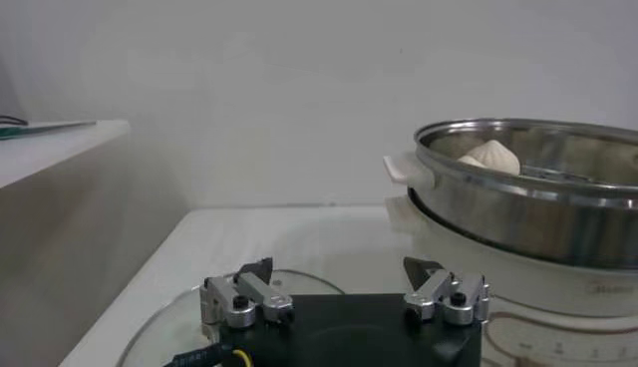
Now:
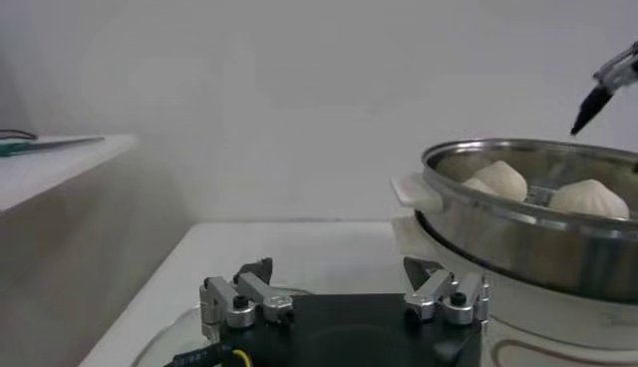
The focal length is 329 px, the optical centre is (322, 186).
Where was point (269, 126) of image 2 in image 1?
[263, 110]
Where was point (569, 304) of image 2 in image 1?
[559, 274]
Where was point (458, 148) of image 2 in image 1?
[450, 128]
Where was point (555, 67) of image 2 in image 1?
[549, 48]
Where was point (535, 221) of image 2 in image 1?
[527, 193]
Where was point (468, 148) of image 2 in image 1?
[460, 128]
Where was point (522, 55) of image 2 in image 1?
[516, 36]
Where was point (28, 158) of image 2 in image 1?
[18, 142]
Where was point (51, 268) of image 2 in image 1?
[47, 257]
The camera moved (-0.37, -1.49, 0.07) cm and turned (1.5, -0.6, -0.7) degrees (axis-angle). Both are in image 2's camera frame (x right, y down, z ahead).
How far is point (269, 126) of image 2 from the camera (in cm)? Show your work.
In image 1: (263, 110)
Lens distortion: small
Corrected for the turn = (263, 110) rotated by (-1.5, 0.6, 0.7) degrees = (268, 118)
Shift in y = 118 − 126 = -8 px, too small to triangulate
Depth ≈ 66.4 cm
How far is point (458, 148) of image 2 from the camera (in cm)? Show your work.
In image 1: (450, 128)
Lens distortion: small
Corrected for the turn = (450, 128) rotated by (-1.5, 0.6, 0.7) degrees = (454, 138)
Shift in y = 138 − 148 = -10 px
Pixels from centre = 138 − 186 = -48 px
Depth = (focal length × move down − pixels from centre × move ahead) / shift = (329 × (-1.49) − (-48) × 0.07) / (-10) = (-490.21 − (-3.36)) / (-10) = -486.85 / (-10) = 48.7 cm
